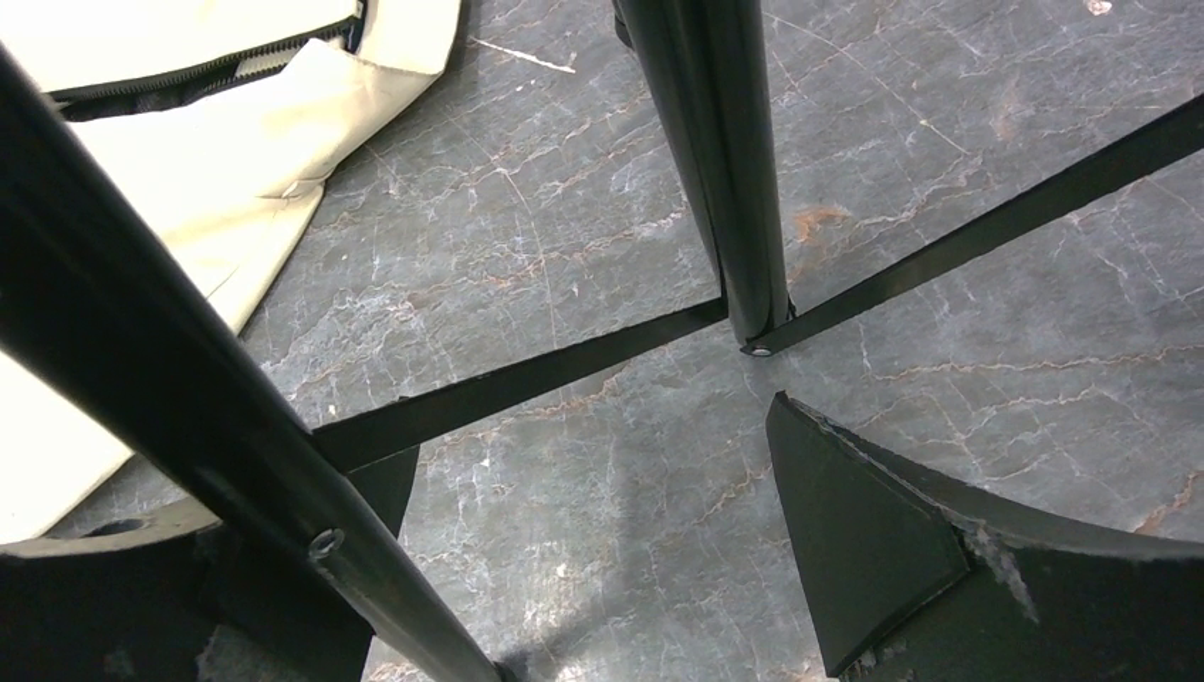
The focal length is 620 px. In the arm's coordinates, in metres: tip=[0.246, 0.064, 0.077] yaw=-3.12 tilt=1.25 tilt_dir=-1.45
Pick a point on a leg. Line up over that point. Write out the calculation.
Leg: at (185, 384)
Going straight down, the gripper lands at: (657, 458)
Offset right in the picture ~ -0.012 m
Offset up in the picture ~ -0.018 m (as if seen from straight overhead; perspective puts the point's pixel above the landing spot)
Picture right, in the arm's axes = (cos(yaw), sin(yaw)) = (cos(-3.12), sin(-3.12)) = (-1.000, -0.022)
Picture up, in the arm's axes = (-sin(yaw), cos(yaw)) = (0.022, -1.000)
Move = offset right * picture right + offset up * picture up = -0.012 * (-1.000, -0.022) + (-0.018) * (0.022, -1.000) = (0.012, 0.018) m
Goal = tip + move = (0.246, 0.064) + (0.012, 0.018) = (0.258, 0.082) m
Distance to move = sqrt(0.012**2 + 0.018**2) = 0.022 m
Lined up already (within 0.02 m)? 0.022 >= 0.02, so no
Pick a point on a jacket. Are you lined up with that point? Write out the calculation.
Jacket: at (213, 171)
Going straight down, the gripper lands at: (657, 458)
Offset right in the picture ~ -0.199 m
Offset up in the picture ~ 0.137 m
Picture right, in the arm's axes = (cos(yaw), sin(yaw)) = (cos(-3.12), sin(-3.12)) = (-1.000, -0.022)
Picture up, in the arm's axes = (-sin(yaw), cos(yaw)) = (0.022, -1.000)
Move = offset right * picture right + offset up * picture up = -0.199 * (-1.000, -0.022) + 0.137 * (0.022, -1.000) = (0.202, -0.133) m
Goal = tip + move = (0.246, 0.064) + (0.202, -0.133) = (0.448, -0.069) m
Distance to move = sqrt(0.202**2 + (-0.133)**2) = 0.242 m
Lined up (within 0.02 m)? 0.242 >= 0.02, so no
